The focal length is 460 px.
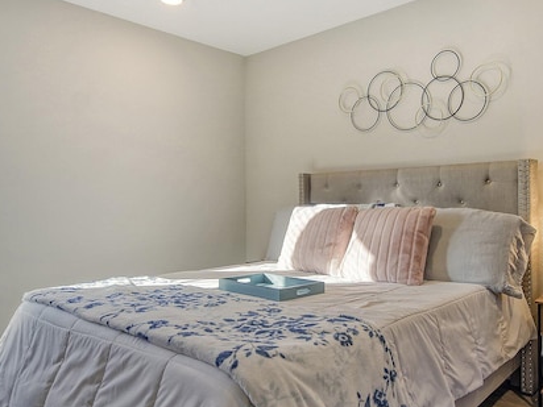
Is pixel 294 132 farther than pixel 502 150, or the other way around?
pixel 294 132

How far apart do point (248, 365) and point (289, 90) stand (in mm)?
3280

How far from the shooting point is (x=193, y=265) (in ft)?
13.4

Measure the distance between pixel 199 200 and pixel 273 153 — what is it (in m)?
0.80

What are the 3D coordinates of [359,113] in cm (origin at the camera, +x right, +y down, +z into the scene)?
(69, -70, 356)

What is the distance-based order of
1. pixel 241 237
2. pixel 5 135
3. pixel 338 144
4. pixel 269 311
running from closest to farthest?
1. pixel 269 311
2. pixel 5 135
3. pixel 338 144
4. pixel 241 237

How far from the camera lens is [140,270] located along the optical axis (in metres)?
3.75

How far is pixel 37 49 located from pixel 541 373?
149 inches

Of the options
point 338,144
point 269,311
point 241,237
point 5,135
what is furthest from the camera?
point 241,237

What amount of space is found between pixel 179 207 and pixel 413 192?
1993 millimetres

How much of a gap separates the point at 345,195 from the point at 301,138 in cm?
81

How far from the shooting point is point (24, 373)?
1.88m

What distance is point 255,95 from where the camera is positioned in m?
4.44

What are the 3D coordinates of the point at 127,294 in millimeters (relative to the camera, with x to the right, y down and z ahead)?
(-631, 401, 2062)

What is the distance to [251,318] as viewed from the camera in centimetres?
162

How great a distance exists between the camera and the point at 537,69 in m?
2.62

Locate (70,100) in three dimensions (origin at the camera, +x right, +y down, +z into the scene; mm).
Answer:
(-1432, -737, 3396)

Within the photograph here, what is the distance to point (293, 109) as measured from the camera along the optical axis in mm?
4081

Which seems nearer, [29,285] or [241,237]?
[29,285]

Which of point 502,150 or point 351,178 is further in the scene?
point 351,178

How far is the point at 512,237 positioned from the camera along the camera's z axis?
232cm

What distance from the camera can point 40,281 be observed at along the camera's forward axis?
3.25 metres

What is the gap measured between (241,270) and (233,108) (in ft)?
6.64
